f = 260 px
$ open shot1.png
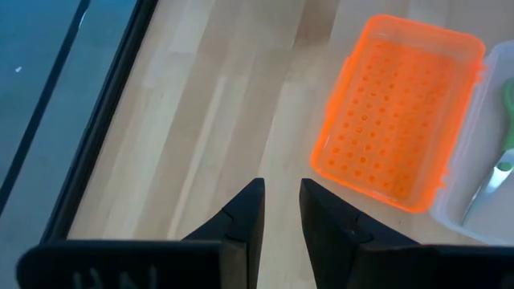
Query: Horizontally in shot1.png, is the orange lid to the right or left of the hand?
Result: Right.
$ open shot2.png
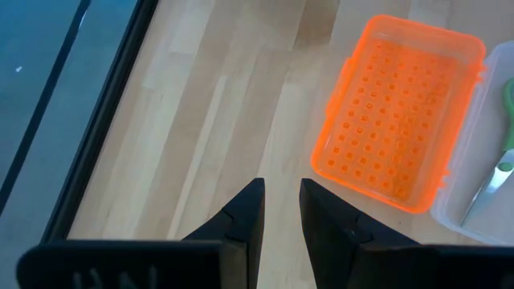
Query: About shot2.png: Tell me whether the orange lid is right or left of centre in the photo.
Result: Right.
